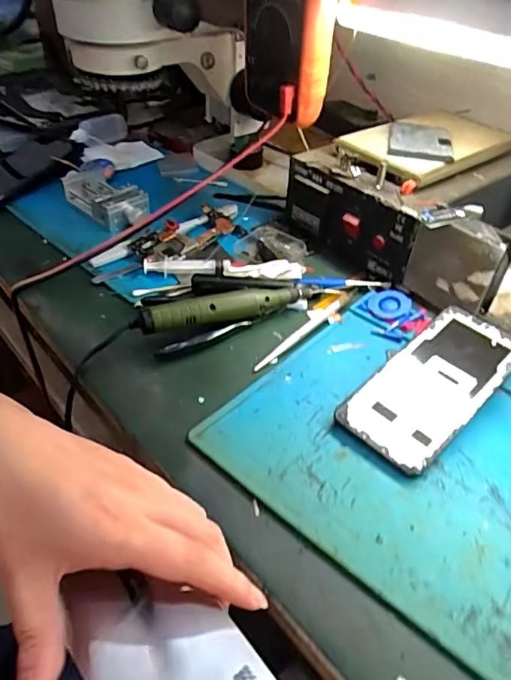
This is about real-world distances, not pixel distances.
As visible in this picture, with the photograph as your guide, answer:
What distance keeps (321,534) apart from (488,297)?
10.83 inches

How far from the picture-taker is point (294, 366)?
432 mm

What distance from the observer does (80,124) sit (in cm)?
71.6

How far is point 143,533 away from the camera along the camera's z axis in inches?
9.88

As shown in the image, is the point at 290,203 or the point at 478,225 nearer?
the point at 478,225

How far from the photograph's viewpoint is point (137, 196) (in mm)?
587

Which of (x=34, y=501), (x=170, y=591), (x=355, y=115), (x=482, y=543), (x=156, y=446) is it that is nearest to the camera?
(x=34, y=501)

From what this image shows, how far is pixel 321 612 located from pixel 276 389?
0.553 feet

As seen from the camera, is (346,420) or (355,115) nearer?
(346,420)

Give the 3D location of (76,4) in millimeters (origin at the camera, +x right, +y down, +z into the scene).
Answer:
(-156, -293, 459)

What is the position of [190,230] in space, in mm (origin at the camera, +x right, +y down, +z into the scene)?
(-72, -120, 578)

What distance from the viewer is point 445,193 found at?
1.655 ft

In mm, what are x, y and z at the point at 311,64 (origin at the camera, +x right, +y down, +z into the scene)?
(48, -235, 447)

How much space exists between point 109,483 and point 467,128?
531mm

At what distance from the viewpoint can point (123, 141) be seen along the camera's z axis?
76.4 cm

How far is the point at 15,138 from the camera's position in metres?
0.72

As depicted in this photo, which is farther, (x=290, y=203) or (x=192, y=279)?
(x=290, y=203)

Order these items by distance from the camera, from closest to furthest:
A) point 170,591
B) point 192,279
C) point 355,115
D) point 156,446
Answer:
point 170,591 → point 156,446 → point 192,279 → point 355,115

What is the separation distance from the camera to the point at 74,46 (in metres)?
0.49

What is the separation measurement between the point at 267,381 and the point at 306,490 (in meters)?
0.10

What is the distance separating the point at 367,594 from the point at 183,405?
0.18 metres

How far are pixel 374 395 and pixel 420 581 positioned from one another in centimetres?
13.4

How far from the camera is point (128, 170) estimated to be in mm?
695
